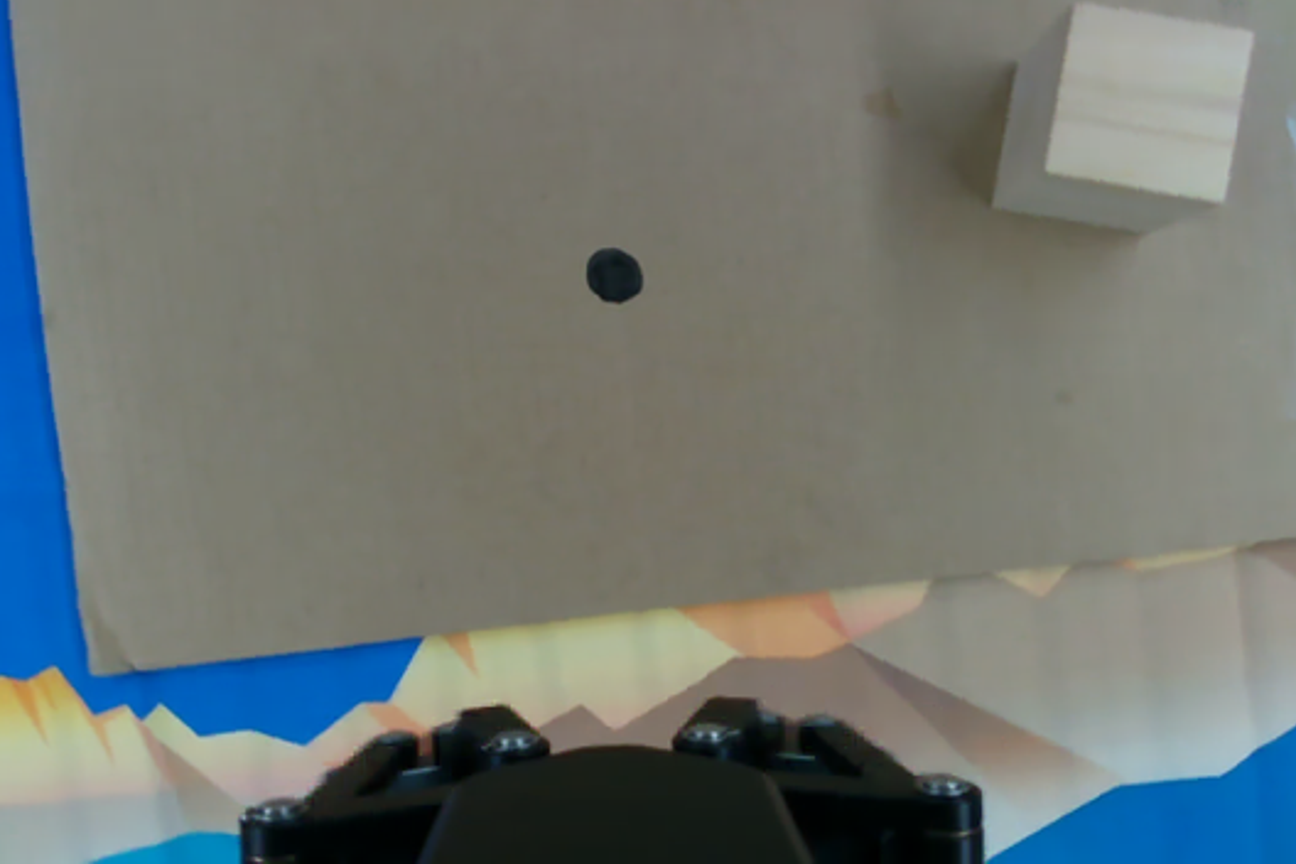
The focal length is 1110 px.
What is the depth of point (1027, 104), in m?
0.406
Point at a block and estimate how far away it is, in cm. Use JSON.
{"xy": [1125, 114], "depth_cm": 37.0}
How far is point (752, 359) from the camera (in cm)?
43.7
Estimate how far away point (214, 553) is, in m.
0.447
